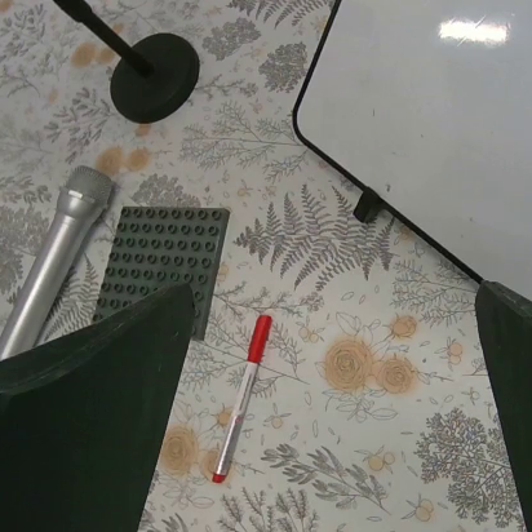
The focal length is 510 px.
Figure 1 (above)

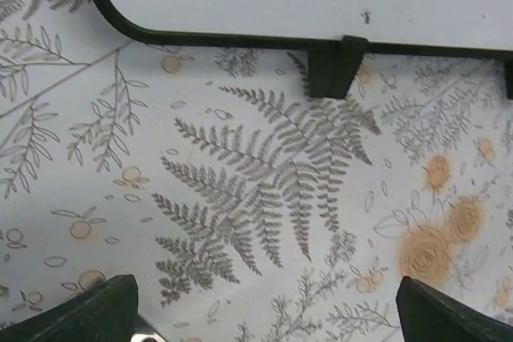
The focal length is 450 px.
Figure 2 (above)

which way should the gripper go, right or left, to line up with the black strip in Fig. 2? left
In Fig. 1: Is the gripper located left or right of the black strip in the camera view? left
